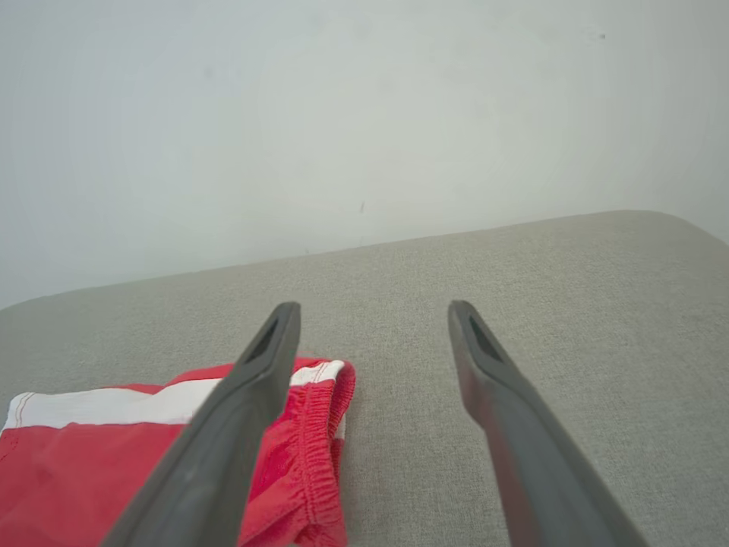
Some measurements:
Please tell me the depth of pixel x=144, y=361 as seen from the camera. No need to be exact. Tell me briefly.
Looking through the camera, pixel x=144, y=361 is about 361 millimeters away.

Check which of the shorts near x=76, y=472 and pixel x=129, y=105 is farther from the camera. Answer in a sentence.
Of the shorts near x=76, y=472 and pixel x=129, y=105, the camera is farther from pixel x=129, y=105.

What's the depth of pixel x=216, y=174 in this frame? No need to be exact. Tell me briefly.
Pixel x=216, y=174 appears at a camera distance of 620 millimeters.

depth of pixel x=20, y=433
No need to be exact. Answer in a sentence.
The distance from the camera to pixel x=20, y=433 comes out to 293 millimeters.

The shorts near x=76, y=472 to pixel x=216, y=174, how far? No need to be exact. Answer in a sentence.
The vector from the shorts near x=76, y=472 to pixel x=216, y=174 has a length of 483 millimeters.

